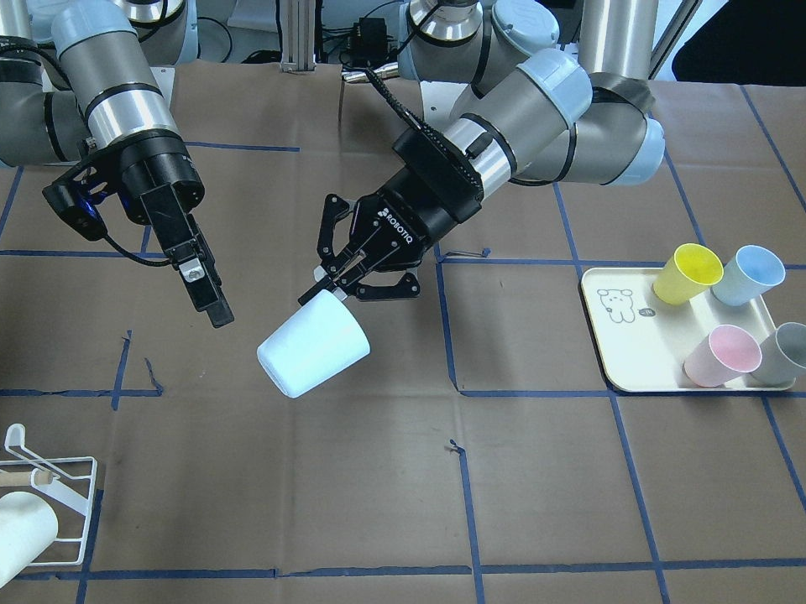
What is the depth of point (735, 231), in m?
1.043
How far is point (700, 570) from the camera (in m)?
0.760
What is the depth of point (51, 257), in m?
0.948
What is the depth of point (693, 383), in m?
0.880
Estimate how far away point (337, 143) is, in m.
1.103
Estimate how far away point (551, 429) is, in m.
0.841
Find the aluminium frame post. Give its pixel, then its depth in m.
(297, 17), 1.092 m
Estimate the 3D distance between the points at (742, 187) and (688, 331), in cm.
36.3
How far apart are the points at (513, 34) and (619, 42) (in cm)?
34.0
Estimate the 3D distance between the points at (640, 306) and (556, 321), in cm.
14.4
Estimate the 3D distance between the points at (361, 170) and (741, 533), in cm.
80.3
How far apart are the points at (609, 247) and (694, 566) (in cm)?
50.7
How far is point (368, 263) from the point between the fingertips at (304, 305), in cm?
7.3
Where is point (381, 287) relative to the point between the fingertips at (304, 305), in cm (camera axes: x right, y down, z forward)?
7.2, -1.7, -1.3
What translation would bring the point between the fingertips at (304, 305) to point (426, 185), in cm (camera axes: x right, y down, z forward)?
11.1, -10.7, -3.1
